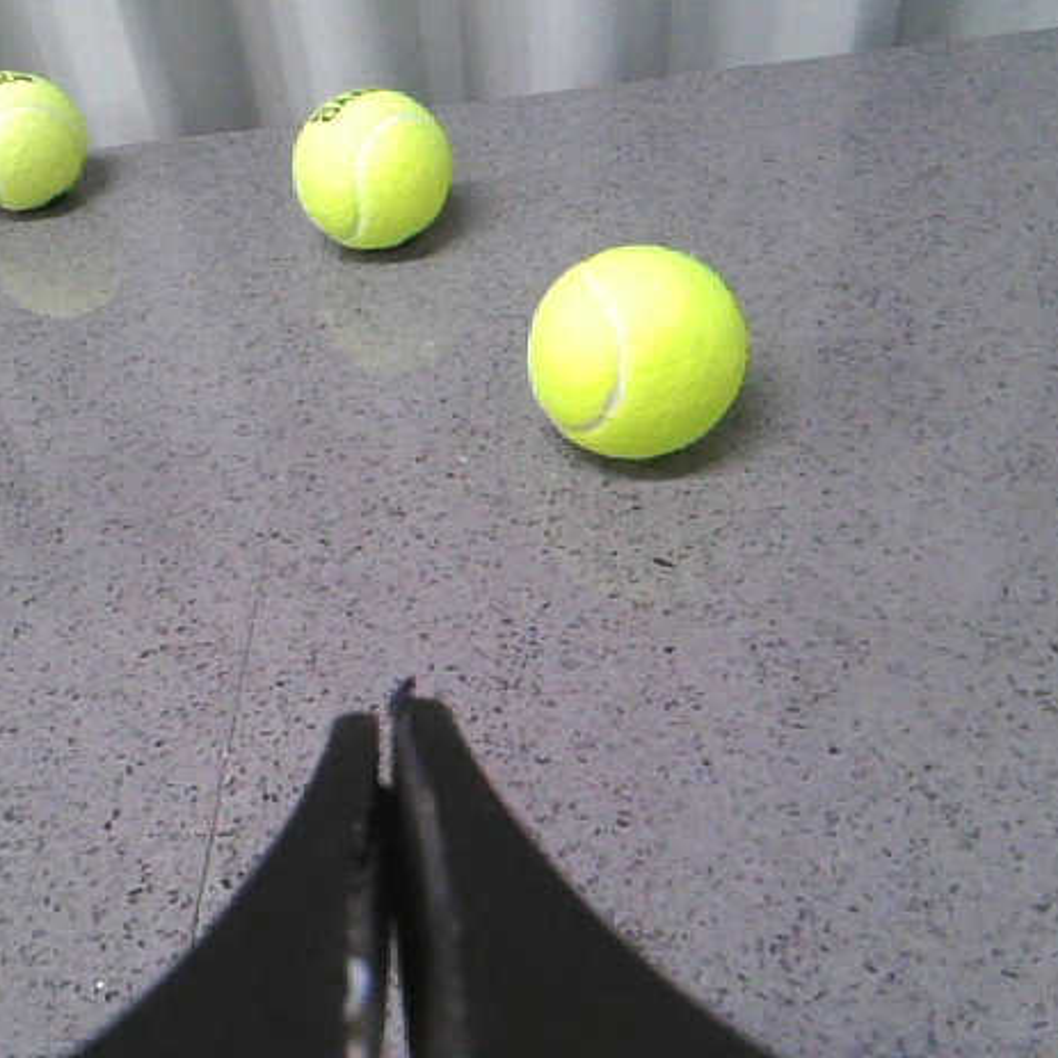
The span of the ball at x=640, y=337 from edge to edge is 7cm.
